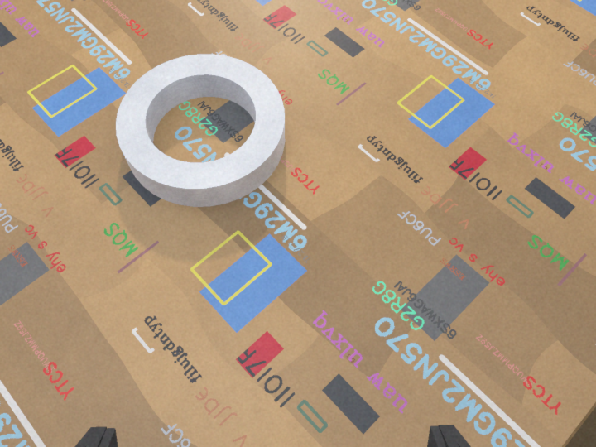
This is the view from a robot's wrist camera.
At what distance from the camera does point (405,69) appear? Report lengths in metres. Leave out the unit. 0.423
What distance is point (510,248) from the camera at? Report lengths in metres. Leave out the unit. 0.353
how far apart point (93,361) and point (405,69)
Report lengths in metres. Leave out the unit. 0.309
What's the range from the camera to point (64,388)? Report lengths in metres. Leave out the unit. 0.309
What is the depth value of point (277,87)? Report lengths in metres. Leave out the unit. 0.413
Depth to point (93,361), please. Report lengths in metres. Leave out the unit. 0.316
